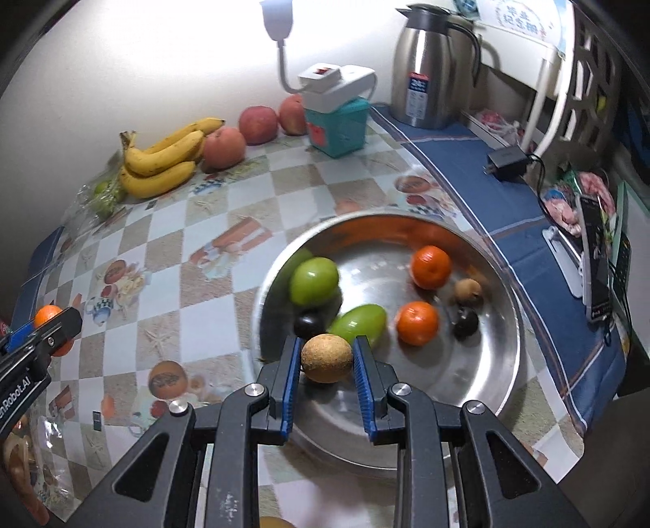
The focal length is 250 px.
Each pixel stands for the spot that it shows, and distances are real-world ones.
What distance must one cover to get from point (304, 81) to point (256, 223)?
19.0cm

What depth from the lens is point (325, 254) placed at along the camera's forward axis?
0.24m

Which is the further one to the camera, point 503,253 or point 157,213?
point 157,213

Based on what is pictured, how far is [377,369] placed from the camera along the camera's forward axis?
91 millimetres

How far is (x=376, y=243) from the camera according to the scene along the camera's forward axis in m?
0.25

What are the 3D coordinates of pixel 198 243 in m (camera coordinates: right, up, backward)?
(-0.155, 0.045, -0.280)

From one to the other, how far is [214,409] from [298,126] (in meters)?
0.43

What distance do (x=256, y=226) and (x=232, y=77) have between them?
0.34 m

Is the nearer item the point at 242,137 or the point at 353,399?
the point at 353,399

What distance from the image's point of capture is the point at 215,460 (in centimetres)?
4.7

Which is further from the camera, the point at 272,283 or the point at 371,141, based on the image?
the point at 371,141

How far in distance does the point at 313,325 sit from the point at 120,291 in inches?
10.76

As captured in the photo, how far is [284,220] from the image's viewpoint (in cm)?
28.3

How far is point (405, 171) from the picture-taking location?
0.32 m

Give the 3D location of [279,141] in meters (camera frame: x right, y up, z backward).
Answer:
(-0.078, 0.245, -0.390)

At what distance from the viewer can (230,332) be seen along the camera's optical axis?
8.69 inches

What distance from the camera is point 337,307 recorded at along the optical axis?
0.744 ft

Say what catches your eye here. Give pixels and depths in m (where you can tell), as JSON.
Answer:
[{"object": "steel jug", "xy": [430, 69]}, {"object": "teal box", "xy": [337, 129], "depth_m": 0.303}, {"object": "table", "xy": [227, 195], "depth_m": 0.318}, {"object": "black charger", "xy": [507, 162], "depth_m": 0.282}]
